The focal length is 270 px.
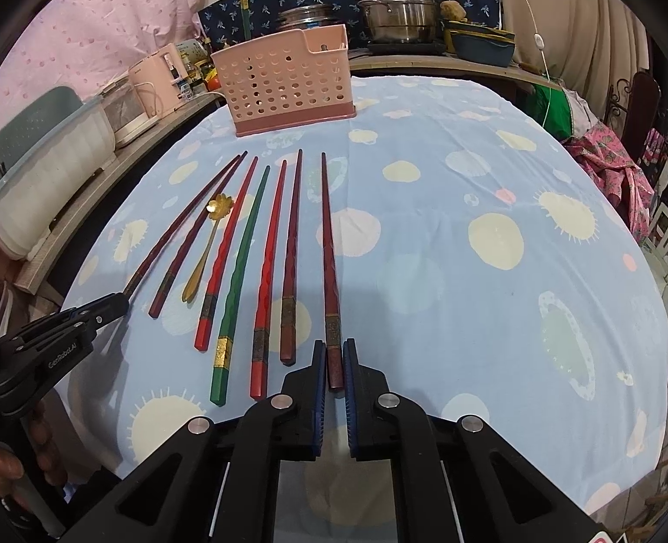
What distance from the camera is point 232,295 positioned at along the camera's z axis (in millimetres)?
165

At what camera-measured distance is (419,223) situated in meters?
0.182

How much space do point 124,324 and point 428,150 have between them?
0.328m

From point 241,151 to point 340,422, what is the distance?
1.109 feet

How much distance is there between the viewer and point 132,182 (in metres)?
0.423

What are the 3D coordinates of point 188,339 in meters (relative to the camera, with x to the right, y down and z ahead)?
(-0.095, 0.044, 0.154)

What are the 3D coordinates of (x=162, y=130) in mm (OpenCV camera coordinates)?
(-391, -329, 463)

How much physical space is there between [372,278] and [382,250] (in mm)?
23

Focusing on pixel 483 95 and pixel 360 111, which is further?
pixel 483 95

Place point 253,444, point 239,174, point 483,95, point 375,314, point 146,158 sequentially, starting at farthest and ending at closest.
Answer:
point 146,158, point 483,95, point 239,174, point 375,314, point 253,444

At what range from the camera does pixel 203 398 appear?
12.7 centimetres

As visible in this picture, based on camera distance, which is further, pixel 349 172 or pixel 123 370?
pixel 349 172

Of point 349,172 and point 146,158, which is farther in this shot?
point 146,158

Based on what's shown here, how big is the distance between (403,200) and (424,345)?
118mm

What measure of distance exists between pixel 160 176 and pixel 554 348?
51.1 cm

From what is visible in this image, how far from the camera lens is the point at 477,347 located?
0.397 ft

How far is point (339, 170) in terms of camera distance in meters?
0.243

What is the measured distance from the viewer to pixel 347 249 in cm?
17.8

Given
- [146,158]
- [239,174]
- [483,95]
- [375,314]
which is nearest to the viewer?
[375,314]

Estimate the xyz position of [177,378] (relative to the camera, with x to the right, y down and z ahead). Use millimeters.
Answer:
(-98, 65, 137)

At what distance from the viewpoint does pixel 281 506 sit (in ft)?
0.283

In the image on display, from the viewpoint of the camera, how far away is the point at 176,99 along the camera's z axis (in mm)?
639

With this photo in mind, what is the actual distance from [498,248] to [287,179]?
195mm
